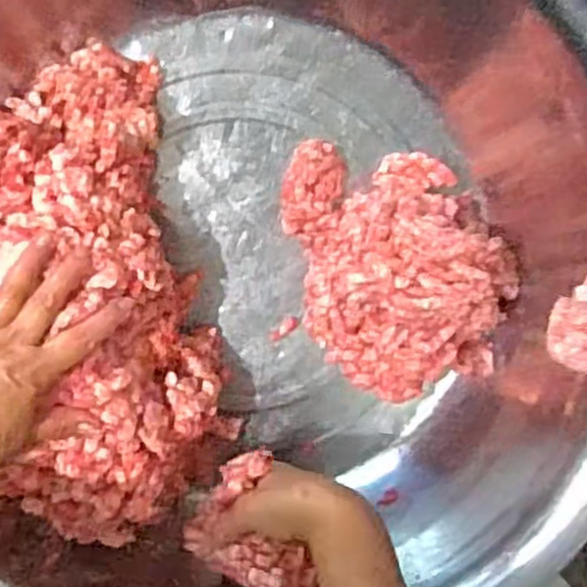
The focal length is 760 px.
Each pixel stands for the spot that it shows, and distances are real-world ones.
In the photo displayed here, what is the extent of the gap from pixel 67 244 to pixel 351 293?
210 mm

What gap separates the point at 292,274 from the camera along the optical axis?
0.674 metres

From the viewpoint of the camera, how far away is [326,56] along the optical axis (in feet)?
2.081

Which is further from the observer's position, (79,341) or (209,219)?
(209,219)

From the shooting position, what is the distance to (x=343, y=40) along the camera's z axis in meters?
0.632

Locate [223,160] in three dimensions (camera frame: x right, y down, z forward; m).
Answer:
(-0.062, -0.117, 0.654)

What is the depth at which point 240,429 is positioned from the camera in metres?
0.695

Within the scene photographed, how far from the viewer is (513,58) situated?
70.7 centimetres

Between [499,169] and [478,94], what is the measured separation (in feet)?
0.247

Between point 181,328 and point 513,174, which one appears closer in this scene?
point 181,328

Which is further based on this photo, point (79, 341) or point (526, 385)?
point (526, 385)

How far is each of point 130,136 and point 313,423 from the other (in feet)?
1.007

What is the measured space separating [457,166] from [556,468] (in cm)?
25.7

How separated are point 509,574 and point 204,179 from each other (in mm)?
396

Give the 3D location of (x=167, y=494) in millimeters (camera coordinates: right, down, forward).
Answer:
(-109, 171, 653)

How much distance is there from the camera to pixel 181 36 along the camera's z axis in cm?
62.8

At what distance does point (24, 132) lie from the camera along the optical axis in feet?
1.849

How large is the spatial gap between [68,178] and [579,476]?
435 millimetres

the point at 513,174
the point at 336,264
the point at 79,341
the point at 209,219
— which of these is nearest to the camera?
the point at 79,341

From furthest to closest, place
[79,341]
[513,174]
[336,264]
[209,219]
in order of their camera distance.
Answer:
[513,174], [209,219], [336,264], [79,341]

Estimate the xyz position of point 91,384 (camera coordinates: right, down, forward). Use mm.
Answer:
(-144, 64, 536)

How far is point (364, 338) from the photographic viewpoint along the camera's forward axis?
1.983 ft

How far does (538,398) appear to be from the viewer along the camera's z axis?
24.55 inches
